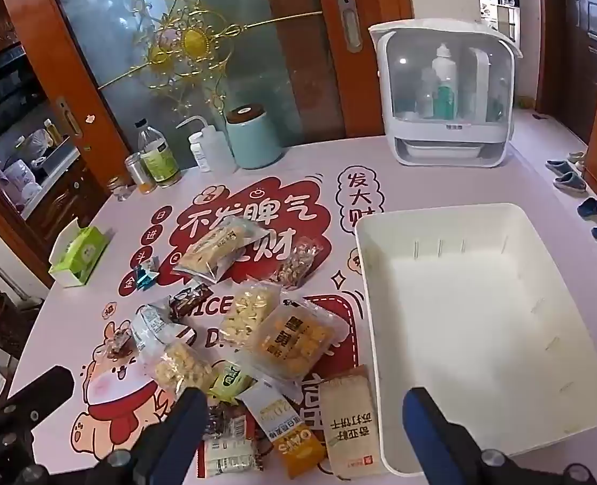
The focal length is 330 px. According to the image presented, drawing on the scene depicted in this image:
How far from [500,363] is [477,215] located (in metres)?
0.199

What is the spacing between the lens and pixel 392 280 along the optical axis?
43.6 centimetres

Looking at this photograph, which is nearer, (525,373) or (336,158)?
(525,373)

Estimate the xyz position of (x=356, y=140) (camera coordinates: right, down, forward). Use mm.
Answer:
(134, -248, 753)

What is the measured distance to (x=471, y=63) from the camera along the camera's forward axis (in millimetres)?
466

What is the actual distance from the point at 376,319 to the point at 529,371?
21.0 cm

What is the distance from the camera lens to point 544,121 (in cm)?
222.2

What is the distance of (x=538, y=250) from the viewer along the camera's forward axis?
334 millimetres

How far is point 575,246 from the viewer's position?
0.406m

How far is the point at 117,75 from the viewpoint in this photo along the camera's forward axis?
0.684 metres

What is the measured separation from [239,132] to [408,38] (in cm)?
39.9

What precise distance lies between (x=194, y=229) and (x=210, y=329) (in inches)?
10.01

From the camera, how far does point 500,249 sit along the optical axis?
16.75 inches

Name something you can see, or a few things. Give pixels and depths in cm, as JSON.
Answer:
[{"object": "beige cracker packet", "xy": [352, 431], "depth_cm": 29.4}]

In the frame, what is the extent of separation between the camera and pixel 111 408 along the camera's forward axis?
0.382 metres

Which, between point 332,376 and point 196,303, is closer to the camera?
point 332,376

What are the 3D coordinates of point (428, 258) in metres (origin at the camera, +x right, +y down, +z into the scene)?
(0.188, 0.018, 0.449)

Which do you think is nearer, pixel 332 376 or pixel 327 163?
pixel 332 376
